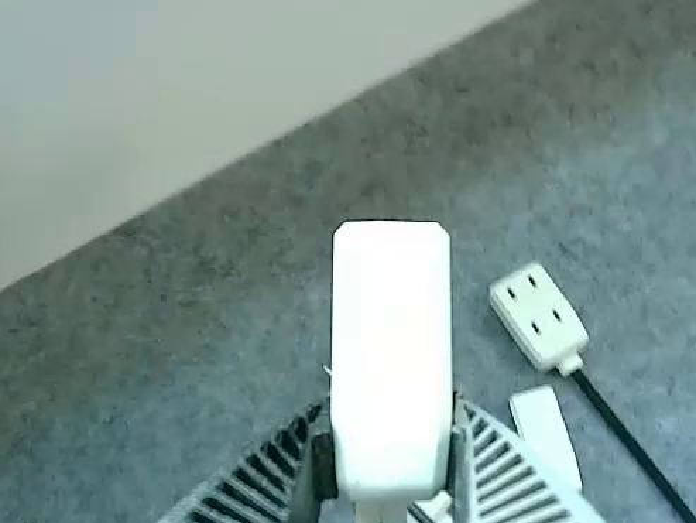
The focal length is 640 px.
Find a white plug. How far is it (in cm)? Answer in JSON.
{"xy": [393, 359], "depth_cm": 11.5}
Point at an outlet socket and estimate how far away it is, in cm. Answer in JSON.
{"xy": [537, 317], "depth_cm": 31.1}
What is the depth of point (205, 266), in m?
0.39
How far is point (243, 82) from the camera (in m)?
0.36
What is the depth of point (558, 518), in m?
0.09
